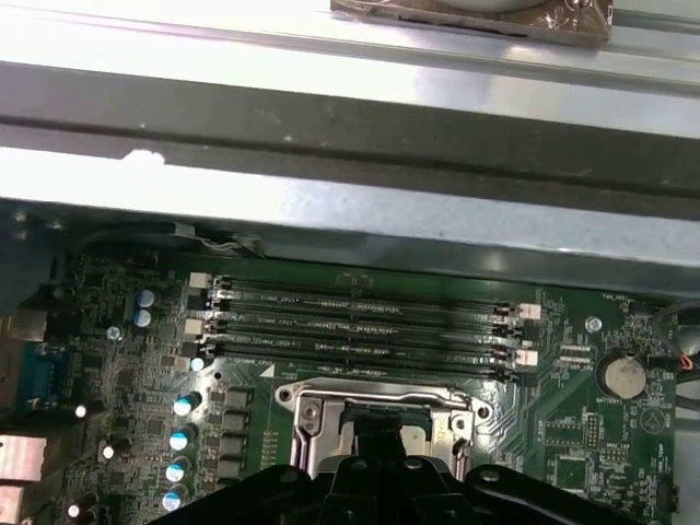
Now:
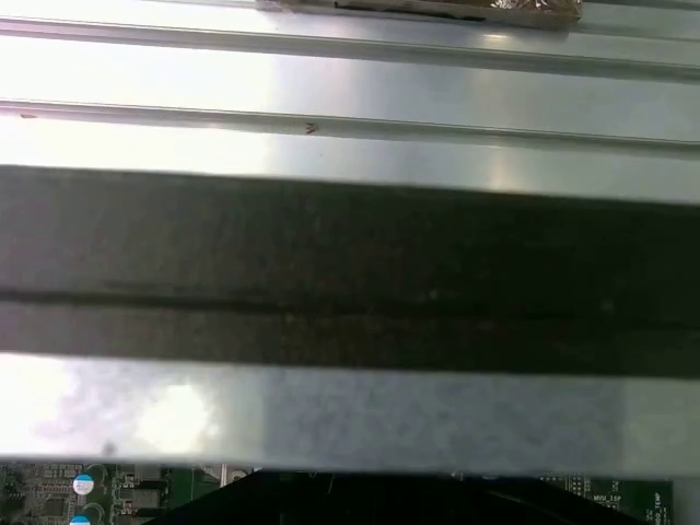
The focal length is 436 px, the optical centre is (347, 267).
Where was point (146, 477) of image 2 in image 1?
[236, 404]
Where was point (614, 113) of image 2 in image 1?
[634, 121]
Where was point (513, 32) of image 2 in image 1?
[551, 48]
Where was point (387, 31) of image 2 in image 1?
[444, 42]
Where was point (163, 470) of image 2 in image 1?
[250, 399]
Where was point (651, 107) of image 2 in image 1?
[666, 118]
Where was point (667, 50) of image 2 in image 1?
[682, 70]
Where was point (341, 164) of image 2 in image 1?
hidden
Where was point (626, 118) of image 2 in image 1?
[644, 126]
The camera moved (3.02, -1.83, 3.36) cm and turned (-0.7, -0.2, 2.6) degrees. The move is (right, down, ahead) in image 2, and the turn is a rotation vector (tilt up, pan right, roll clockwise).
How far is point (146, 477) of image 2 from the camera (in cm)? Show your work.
Match in image 1: (236, 404)
Lens distortion: small
Without the rotation = (236, 404) rotated by (0.7, 0.2, -2.6) degrees = (244, 403)
Shift in x = 244 − 146 = 98 px
Pixels from centre = 244 − 347 = -103 px
Depth = (focal length × move right − pixels from centre × move ahead) ÷ shift = (436 × 3.02 − (-103) × 3.36) ÷ 98 = (1316.72 − (-346.08)) ÷ 98 = 1662.8 ÷ 98 = 17.0 cm
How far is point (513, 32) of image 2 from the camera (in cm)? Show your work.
Match in image 1: (551, 48)
Lens distortion: small
Without the rotation = (551, 48) rotated by (0.7, 0.2, -2.6) degrees = (544, 32)
Shift in x = 544 − 513 = 31 px
Pixels from centre = 544 − 347 = 197 px
Depth = (focal length × move right − pixels from centre × move ahead) ÷ shift = (436 × 3.02 − 197 × 3.36) ÷ 31 = (1316.72 − 661.92) ÷ 31 = 654.8 ÷ 31 = 21.1 cm
